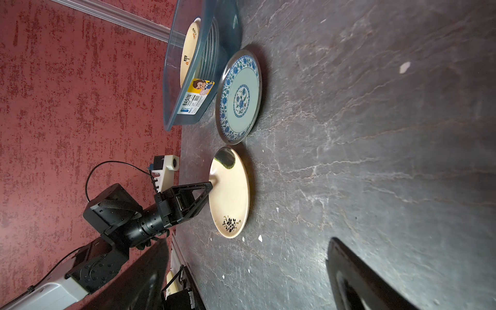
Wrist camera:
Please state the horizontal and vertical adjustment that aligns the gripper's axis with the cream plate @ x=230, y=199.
left 2.4 cm, down 14.0 cm
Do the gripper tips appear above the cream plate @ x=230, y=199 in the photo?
no
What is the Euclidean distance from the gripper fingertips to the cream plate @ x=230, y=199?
about 24.2 cm
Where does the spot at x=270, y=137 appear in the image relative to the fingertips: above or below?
above
